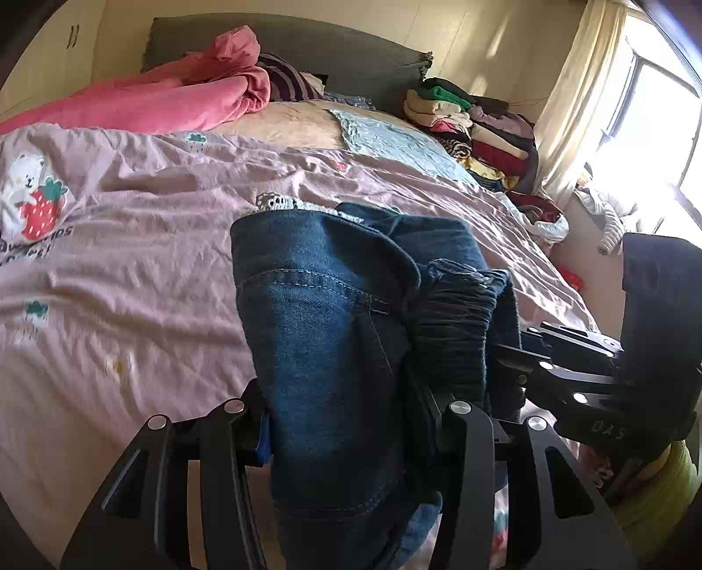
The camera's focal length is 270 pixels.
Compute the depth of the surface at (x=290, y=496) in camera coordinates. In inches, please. 2.7 inches
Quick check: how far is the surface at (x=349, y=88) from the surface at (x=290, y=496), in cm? 209.0 centimetres
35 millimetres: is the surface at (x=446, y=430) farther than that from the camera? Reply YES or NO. YES
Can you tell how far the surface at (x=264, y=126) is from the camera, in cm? 68.2 centimetres
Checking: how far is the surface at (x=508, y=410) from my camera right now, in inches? 3.9 inches
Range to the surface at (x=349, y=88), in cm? 153.2 centimetres
